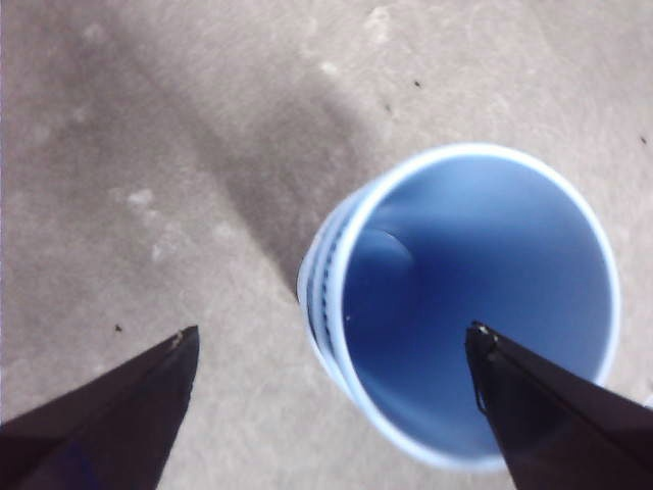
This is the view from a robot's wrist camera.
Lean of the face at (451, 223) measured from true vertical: 0 degrees
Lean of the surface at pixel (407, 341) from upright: 5 degrees
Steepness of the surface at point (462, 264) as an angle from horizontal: 90 degrees
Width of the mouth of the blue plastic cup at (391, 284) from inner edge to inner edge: 8 cm
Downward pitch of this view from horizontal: 78 degrees
